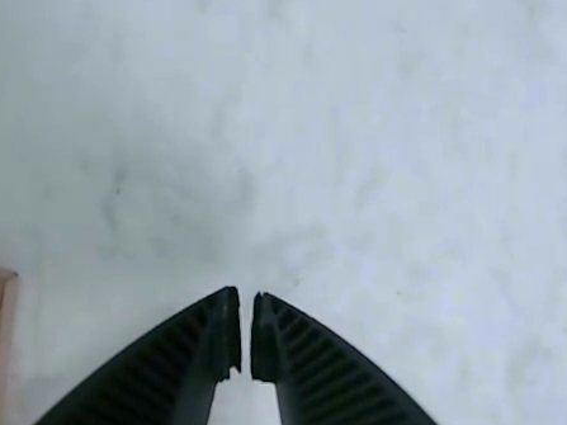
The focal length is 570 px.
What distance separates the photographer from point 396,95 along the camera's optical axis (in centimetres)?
14.0

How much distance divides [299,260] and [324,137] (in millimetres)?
32

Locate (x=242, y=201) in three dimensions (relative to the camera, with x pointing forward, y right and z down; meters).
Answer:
(0.143, -0.010, -0.003)

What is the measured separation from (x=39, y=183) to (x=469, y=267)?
110 mm

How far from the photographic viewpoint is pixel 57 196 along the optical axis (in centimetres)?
14.3

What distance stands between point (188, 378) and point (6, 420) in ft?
0.26

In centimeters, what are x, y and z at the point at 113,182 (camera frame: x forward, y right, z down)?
(14.2, -4.3, -0.8)

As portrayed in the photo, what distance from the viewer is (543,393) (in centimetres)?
15.0

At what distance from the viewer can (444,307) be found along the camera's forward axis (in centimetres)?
14.7

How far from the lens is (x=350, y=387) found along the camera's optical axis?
9.8 cm

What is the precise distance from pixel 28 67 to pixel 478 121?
0.11 metres

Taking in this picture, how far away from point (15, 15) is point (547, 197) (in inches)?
5.34

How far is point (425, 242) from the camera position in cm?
14.5

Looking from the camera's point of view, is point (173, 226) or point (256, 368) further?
point (173, 226)

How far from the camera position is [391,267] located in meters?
0.14

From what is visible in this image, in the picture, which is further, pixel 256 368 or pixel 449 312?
pixel 449 312

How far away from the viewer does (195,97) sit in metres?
0.14

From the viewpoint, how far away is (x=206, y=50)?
0.14 metres

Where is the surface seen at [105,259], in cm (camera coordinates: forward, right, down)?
(14.5, -4.5, 1.2)
